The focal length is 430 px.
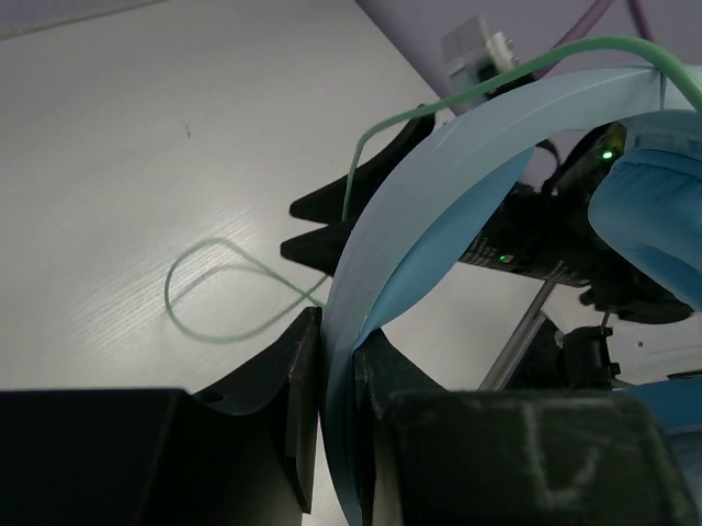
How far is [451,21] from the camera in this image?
0.711 m

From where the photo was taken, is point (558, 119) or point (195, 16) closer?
point (558, 119)

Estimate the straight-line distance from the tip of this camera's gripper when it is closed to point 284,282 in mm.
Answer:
384

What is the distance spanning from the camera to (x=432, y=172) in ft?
0.318

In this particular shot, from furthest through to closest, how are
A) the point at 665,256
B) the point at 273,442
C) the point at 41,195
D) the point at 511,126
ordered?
the point at 41,195 → the point at 665,256 → the point at 511,126 → the point at 273,442

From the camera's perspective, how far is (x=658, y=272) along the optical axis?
0.141m

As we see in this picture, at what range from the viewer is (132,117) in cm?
51.4

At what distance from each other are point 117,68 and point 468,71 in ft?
1.647

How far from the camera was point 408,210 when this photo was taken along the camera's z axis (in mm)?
97

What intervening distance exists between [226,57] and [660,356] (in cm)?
67.3

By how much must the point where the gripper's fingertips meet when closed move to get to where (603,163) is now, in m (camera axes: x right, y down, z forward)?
(0.126, -0.067, 0.056)

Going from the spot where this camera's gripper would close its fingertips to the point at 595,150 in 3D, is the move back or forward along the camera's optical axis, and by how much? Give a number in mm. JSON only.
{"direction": "forward", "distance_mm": 61}

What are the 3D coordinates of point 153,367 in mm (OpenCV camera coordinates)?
(-202, 99, 429)

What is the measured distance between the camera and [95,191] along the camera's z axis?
464 millimetres

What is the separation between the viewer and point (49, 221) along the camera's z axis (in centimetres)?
43.4

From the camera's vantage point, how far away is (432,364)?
0.581 meters

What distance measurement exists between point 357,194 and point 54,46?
0.463m

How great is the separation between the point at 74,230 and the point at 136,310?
10.6 cm

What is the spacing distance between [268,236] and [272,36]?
34.7 centimetres

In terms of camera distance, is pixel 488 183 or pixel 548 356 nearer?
pixel 488 183

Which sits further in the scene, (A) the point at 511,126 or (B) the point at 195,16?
(B) the point at 195,16

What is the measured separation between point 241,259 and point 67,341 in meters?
0.193

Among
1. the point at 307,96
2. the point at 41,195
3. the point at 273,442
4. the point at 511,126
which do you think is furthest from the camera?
the point at 307,96

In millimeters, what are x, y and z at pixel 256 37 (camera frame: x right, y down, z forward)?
(-149, -353, 649)

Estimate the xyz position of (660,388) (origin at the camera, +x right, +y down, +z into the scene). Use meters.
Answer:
(0.128, 0.050, 0.177)

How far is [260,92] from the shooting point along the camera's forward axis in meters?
0.615

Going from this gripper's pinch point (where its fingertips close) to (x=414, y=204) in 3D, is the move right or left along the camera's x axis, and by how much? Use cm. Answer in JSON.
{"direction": "right", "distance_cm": 1.9}
